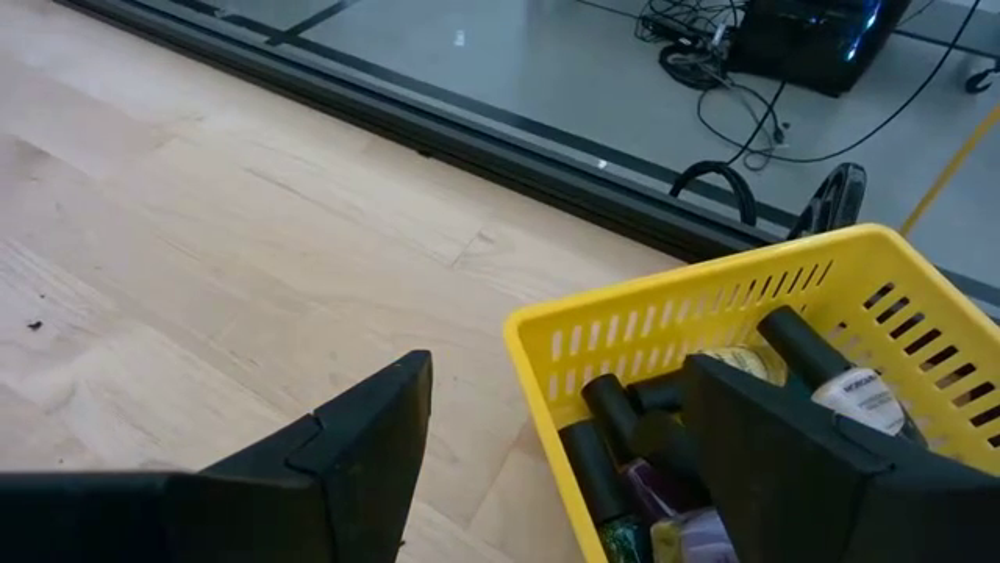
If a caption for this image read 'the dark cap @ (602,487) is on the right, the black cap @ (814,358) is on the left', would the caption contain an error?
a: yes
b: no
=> a
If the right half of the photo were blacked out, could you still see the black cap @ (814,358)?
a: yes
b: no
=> b
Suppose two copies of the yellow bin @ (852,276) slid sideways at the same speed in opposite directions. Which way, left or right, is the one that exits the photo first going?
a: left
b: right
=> b
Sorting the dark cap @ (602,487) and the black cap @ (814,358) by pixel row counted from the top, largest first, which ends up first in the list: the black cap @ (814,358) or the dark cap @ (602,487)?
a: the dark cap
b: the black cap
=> a
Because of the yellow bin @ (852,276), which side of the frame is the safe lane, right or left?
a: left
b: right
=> a
